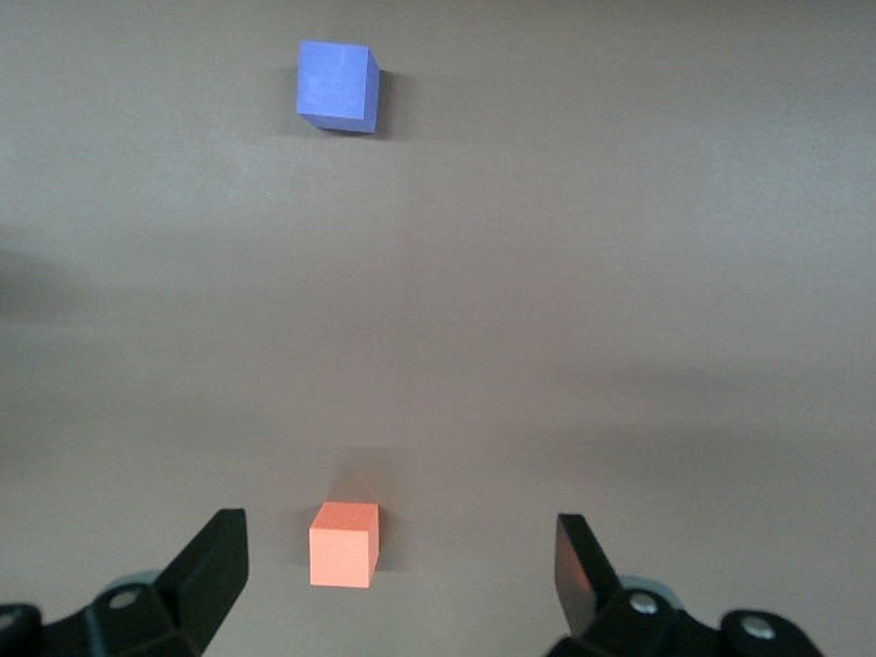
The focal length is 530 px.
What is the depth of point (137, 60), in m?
0.515
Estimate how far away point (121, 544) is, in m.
0.605
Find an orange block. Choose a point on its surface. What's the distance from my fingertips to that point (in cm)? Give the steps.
Where the fingertips would meet: pixel (406, 523), depth ≈ 16.4 cm
Orange block: pixel (345, 530), depth ≈ 53.1 cm
Forward = object depth − fingertip depth = 53.1 − 16.4 = 36.7 cm
Right of the fingertips ≈ -8.6 cm
Down from the fingertips ≈ 14.1 cm
Straight-line distance = √(forward² + right² + down²) = √(36.7² + (-8.6)² + 14.1²) = 40.2 cm
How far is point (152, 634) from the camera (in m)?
0.098
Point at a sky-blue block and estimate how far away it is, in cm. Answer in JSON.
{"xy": [338, 74], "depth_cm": 44.9}
